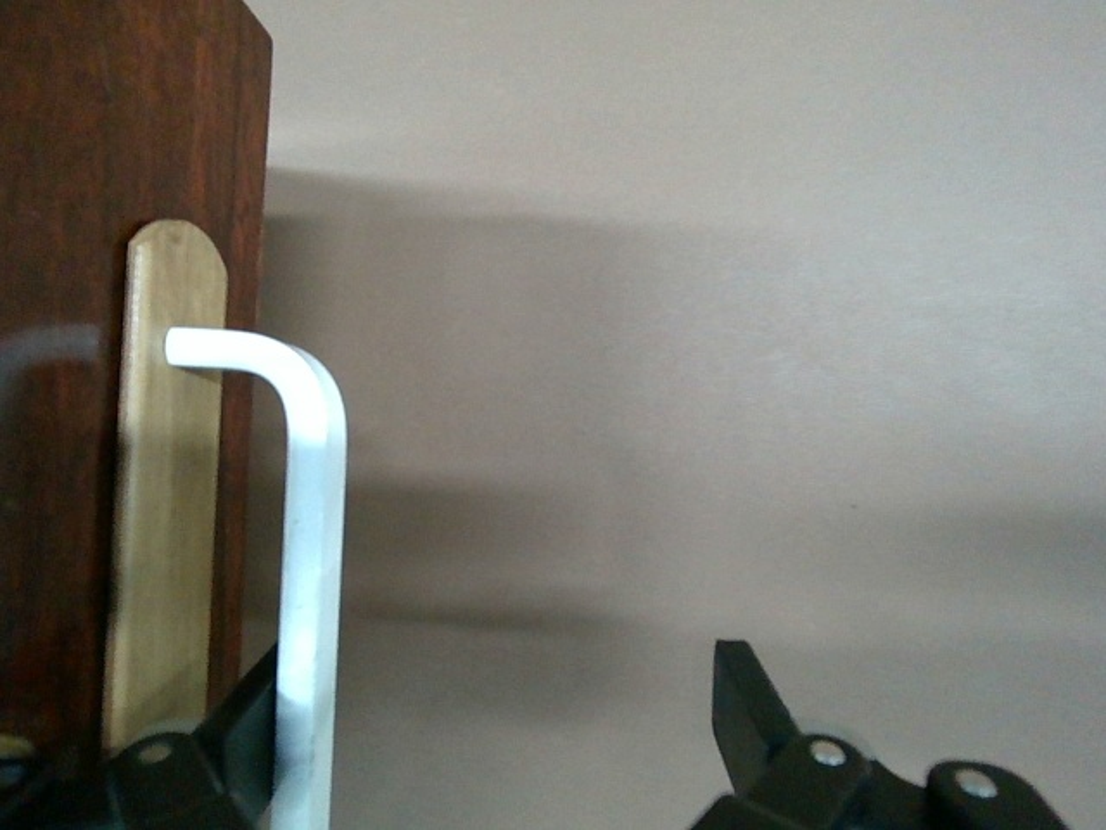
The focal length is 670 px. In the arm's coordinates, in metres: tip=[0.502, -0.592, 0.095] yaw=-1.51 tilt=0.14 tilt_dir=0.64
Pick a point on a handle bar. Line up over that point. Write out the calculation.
Handle bar: pixel (308, 573)
Going straight down, the gripper lands at: (553, 588)
Gap right in the picture ~ -0.034 m
Gap up in the picture ~ 0.033 m
Picture right, in the arm's axes = (cos(yaw), sin(yaw)) = (cos(-1.51), sin(-1.51)) = (0.061, -0.998)
Picture up, in the arm's axes = (-sin(yaw), cos(yaw)) = (0.998, 0.061)
Move = gap right * picture right + gap up * picture up = -0.034 * (0.061, -0.998) + 0.033 * (0.998, 0.061) = (0.031, 0.036) m
Goal = tip + move = (0.502, -0.592) + (0.031, 0.036) = (0.533, -0.556) m
Length of the move = sqrt(0.031**2 + 0.036**2) = 0.048 m
Already lined up (within 0.02 m)? 0.048 >= 0.02, so no
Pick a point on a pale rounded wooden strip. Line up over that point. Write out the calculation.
Pale rounded wooden strip: pixel (165, 502)
Going straight down, the gripper lands at: (553, 588)
Gap right in the picture ~ -0.066 m
Gap up in the picture ~ 0.046 m
Picture right, in the arm's axes = (cos(yaw), sin(yaw)) = (cos(-1.51), sin(-1.51)) = (0.061, -0.998)
Picture up, in the arm's axes = (-sin(yaw), cos(yaw)) = (0.998, 0.061)
Move = gap right * picture right + gap up * picture up = -0.066 * (0.061, -0.998) + 0.046 * (0.998, 0.061) = (0.042, 0.069) m
Goal = tip + move = (0.502, -0.592) + (0.042, 0.069) = (0.544, -0.523) m
Length of the move = sqrt(0.042**2 + 0.069**2) = 0.081 m
Already lined up (within 0.02 m)? 0.081 >= 0.02, so no
